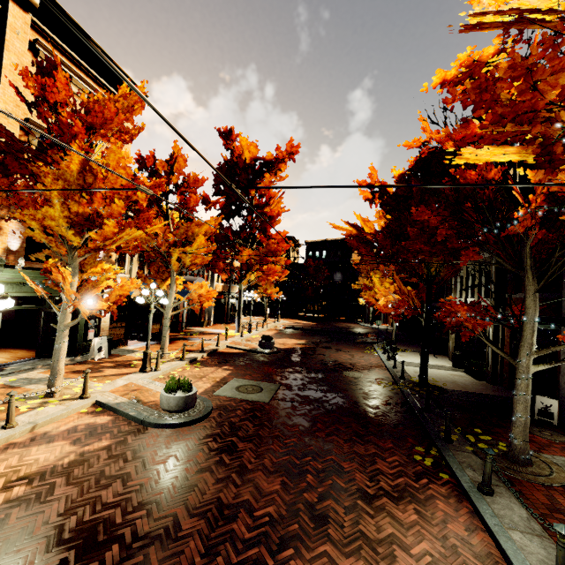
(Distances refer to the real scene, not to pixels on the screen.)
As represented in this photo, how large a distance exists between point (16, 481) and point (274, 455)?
4926 millimetres

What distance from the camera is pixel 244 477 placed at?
227 inches

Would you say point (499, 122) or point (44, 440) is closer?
point (499, 122)

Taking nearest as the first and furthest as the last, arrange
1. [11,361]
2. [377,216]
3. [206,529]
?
[206,529] < [11,361] < [377,216]

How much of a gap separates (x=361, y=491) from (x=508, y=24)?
7737mm

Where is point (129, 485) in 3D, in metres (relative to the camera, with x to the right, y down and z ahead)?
(-2.88, 3.81, 5.32)

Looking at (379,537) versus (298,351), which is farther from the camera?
(298,351)

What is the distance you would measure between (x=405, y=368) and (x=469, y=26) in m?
14.9

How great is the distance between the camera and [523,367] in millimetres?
6863

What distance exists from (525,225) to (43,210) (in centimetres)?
1204

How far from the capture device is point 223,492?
17.4 ft

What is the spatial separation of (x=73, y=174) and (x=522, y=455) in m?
13.5

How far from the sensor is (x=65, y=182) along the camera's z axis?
289 inches

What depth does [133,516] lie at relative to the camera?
4.62 metres

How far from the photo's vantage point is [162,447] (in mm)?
6641

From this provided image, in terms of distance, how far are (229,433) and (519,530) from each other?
238 inches

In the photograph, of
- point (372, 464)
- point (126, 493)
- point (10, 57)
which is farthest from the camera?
point (10, 57)

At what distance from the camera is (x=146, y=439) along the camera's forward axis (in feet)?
22.7

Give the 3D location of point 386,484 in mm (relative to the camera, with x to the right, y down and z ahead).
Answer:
(2150, 4181, 5855)

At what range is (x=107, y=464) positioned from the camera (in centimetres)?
586

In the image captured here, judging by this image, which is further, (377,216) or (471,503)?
(377,216)

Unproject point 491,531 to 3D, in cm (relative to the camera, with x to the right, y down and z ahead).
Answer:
(345, 410, 466)

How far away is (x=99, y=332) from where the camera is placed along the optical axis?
14062 millimetres
